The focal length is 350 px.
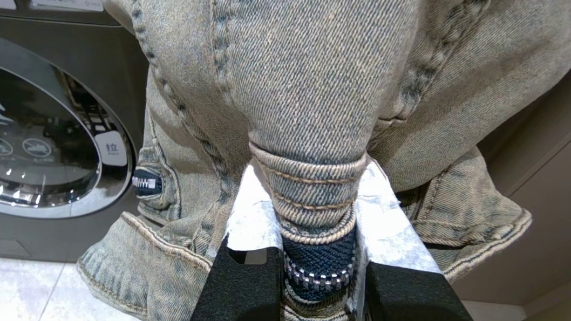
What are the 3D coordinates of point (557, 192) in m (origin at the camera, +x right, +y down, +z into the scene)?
(0.604, 0.071, 0.780)

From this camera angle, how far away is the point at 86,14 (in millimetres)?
512

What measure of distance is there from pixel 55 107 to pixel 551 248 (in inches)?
49.05

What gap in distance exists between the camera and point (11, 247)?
40.11 inches

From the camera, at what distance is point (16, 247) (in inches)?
40.34

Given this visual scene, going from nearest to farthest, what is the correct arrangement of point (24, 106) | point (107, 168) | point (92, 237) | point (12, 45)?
point (12, 45) → point (24, 106) → point (107, 168) → point (92, 237)

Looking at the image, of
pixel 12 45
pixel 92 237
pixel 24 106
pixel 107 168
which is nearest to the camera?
pixel 12 45

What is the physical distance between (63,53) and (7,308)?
0.882 meters

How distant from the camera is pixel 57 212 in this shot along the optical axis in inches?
34.20

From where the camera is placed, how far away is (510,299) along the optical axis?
1.197m

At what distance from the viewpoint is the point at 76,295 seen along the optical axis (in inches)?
41.30

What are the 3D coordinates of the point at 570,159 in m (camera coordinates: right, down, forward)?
(0.572, -0.002, 0.705)

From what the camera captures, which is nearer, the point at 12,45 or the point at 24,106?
the point at 12,45

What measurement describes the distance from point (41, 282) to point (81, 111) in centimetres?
72.6

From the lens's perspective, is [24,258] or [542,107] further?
[24,258]

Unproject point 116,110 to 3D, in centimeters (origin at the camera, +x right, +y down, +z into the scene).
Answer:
(-32.2, -9.4, 65.8)

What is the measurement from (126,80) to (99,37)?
85mm

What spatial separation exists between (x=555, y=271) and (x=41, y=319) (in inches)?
60.16

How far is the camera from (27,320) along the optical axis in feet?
3.230

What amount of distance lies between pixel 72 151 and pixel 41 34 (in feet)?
0.933

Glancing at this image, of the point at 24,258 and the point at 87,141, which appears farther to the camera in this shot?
the point at 24,258

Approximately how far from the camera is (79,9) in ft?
1.659

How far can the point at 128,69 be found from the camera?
1.947 feet
